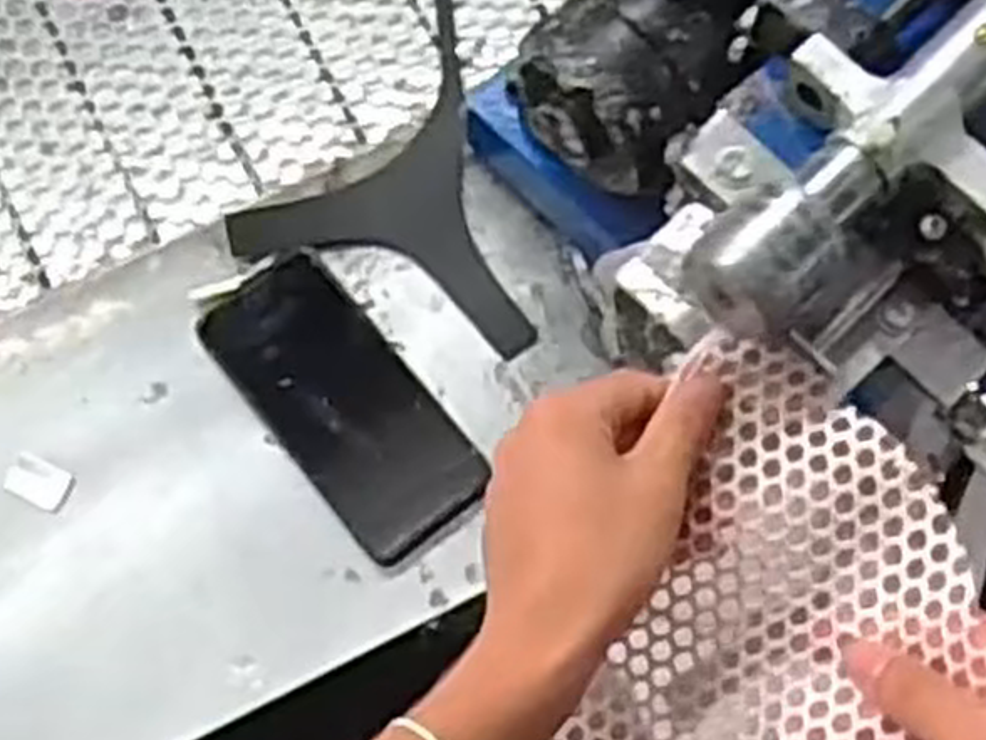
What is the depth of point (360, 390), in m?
0.684
